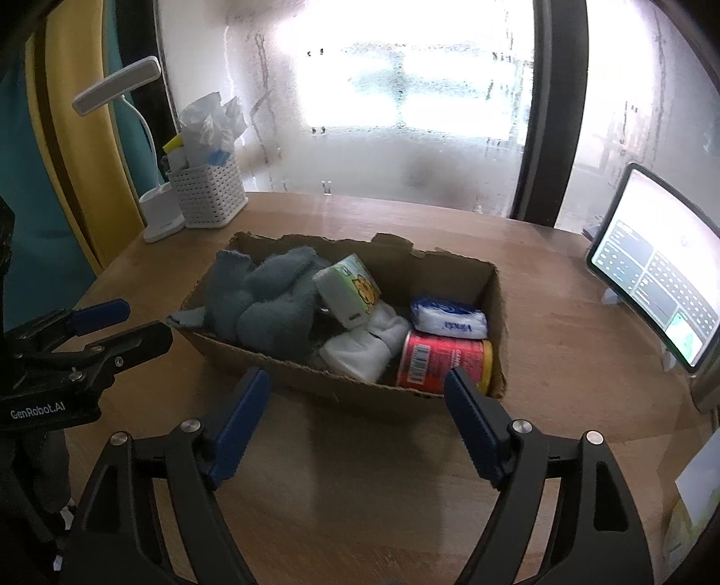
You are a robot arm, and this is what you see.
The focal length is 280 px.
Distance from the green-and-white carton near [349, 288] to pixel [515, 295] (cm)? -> Roughly 20.1 cm.
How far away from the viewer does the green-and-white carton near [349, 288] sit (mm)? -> Depth: 190 mm.
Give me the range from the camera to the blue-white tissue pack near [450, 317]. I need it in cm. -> Its depth is about 18.4 cm.
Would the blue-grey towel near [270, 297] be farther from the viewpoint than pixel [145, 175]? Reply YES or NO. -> NO
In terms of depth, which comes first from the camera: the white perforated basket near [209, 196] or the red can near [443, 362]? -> The closer one is the red can.
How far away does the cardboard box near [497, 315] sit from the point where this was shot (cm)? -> Looks like 18.4 cm.
